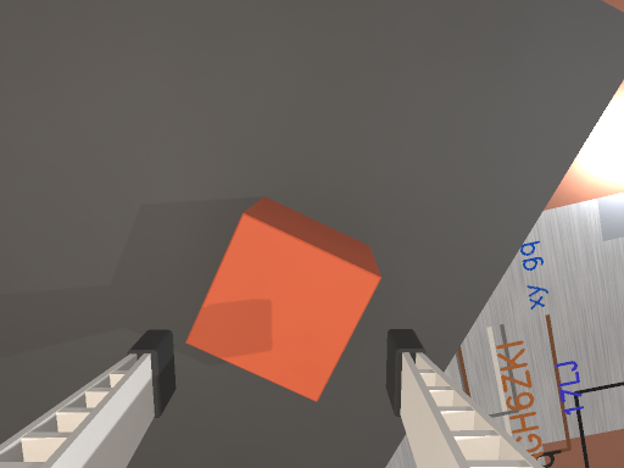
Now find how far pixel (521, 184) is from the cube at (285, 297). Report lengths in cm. 14.0 cm
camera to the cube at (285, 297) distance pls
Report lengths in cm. 19.4 cm
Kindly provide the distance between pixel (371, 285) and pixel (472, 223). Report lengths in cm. 8.7 cm
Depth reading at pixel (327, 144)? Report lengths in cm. 24.4 cm
